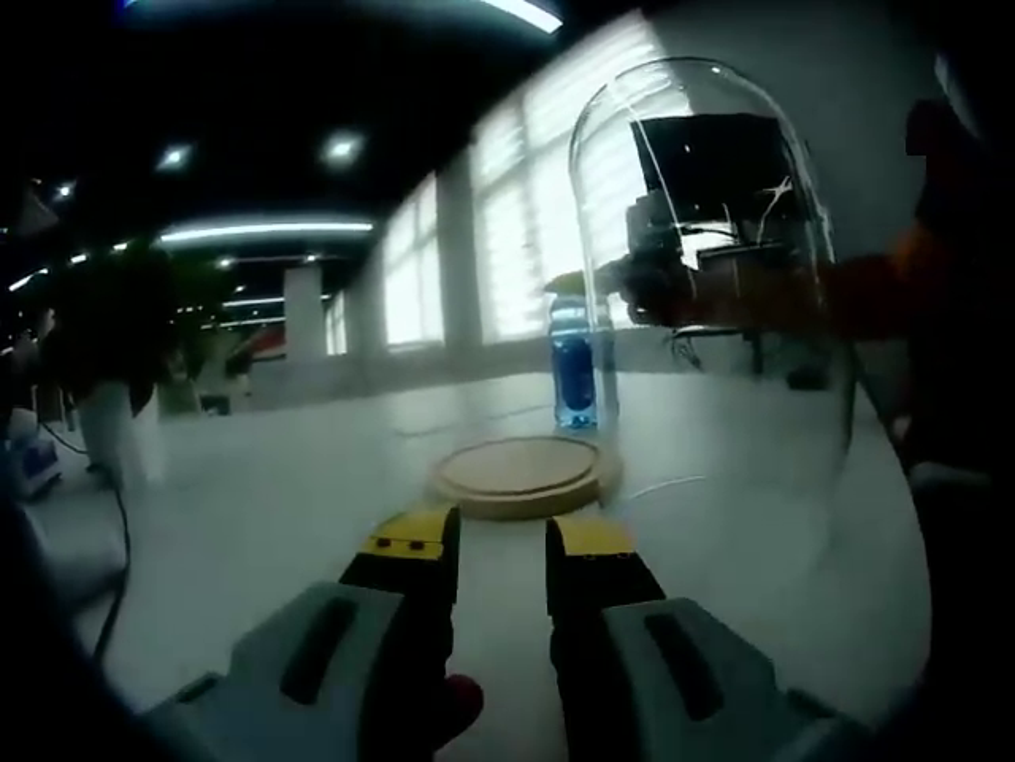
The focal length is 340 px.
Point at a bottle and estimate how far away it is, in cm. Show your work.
Location: (568, 316)
Edges: (553, 363), (592, 360)
Apparent size = sqrt((592 - 553)^2 + (363 - 360)^2) = 39 px
True size: about 5.6 cm
Depth = focal length * true size / apparent size = 340 * 5.6 / 39 = 48.8 cm
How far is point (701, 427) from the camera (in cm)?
37.2
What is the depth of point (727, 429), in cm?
34.6
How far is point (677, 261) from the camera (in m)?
0.349
